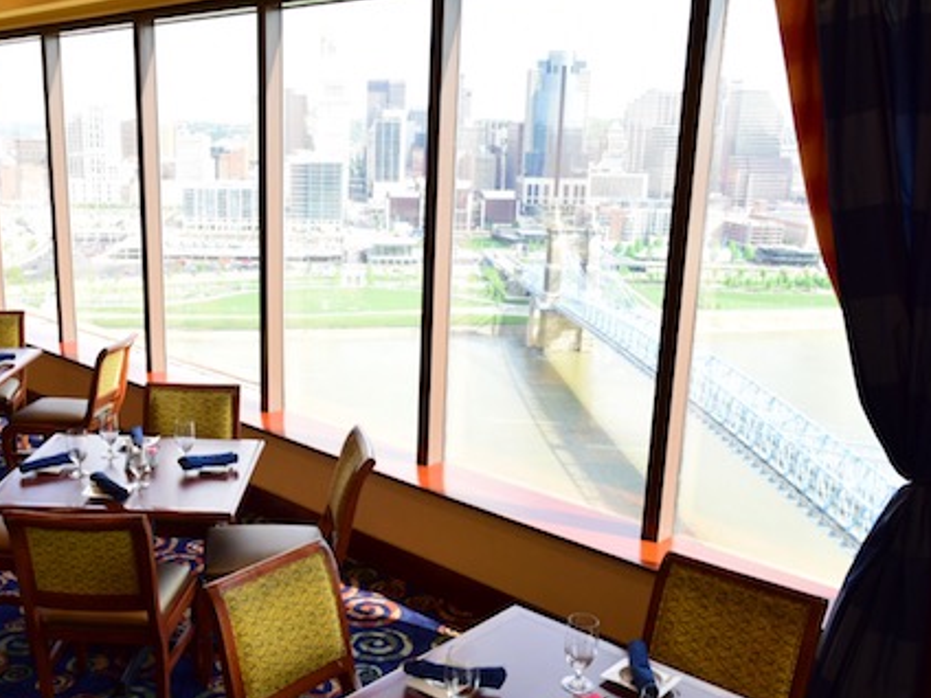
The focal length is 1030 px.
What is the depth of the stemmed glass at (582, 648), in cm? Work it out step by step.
Opposite edges: (584, 612), (576, 694)
Real size ≈ 20.9 cm
Size in the image = sqrt((584 - 576)^2 + (694 - 612)^2) = 82 px
Distance from the camera = focal length * real size / size in the image = 1030 * 20.9 / 82 = 262.5 cm
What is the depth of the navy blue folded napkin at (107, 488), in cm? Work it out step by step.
Opposite edges: (90, 474), (127, 499)
Real size ≈ 17.6 cm
Size in the image = sqrt((127 - 90)^2 + (499 - 474)^2) = 45 px
Distance from the camera = focal length * real size / size in the image = 1030 * 17.6 / 45 = 402.8 cm
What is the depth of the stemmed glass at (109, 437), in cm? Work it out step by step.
Opposite edges: (106, 407), (110, 464)
Real size ≈ 24.6 cm
Size in the image = sqrt((110 - 106)^2 + (464 - 407)^2) = 57 px
Distance from the camera = focal length * real size / size in the image = 1030 * 24.6 / 57 = 444.5 cm
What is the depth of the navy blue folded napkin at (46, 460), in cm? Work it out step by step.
Opposite edges: (19, 468), (74, 457)
Real size ≈ 23.7 cm
Size in the image = sqrt((74 - 19)^2 + (468 - 457)^2) = 56 px
Distance from the camera = focal length * real size / size in the image = 1030 * 23.7 / 56 = 435.9 cm
